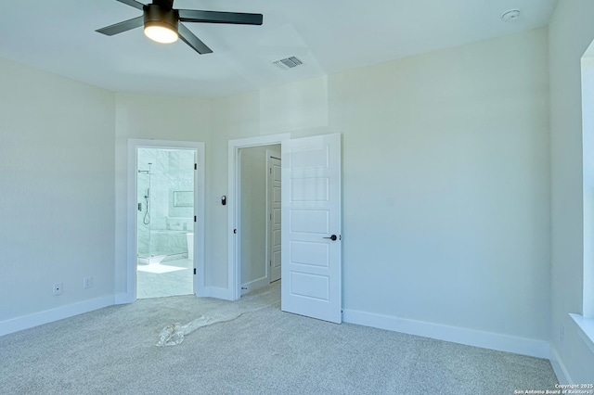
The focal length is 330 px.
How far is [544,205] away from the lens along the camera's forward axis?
2695mm

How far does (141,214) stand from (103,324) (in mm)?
4283

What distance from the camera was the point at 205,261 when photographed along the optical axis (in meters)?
4.59

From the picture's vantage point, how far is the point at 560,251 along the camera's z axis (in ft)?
7.95

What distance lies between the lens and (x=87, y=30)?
2.74 meters

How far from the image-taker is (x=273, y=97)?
4133 millimetres

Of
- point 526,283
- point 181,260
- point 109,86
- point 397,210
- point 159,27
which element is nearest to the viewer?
point 159,27

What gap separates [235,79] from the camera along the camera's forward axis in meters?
3.87

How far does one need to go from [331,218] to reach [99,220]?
2.93 metres

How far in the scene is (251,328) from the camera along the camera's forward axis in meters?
3.37

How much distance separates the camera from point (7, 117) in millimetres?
3307

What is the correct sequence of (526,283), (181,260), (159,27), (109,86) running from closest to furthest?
1. (159,27)
2. (526,283)
3. (109,86)
4. (181,260)

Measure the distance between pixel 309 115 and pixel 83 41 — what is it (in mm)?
2298

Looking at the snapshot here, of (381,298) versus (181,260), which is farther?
(181,260)

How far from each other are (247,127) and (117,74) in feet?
5.19

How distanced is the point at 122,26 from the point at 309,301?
121 inches

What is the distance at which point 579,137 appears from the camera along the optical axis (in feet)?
6.55

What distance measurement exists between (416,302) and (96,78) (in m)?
4.29

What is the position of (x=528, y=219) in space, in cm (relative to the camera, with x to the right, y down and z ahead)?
(194, 18, 275)

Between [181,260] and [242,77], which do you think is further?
[181,260]

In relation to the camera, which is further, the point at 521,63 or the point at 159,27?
the point at 521,63

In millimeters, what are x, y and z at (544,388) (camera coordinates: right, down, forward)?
(1683, 1304, 2230)

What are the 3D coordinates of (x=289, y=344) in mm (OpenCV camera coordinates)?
(-72, 1339, 2982)
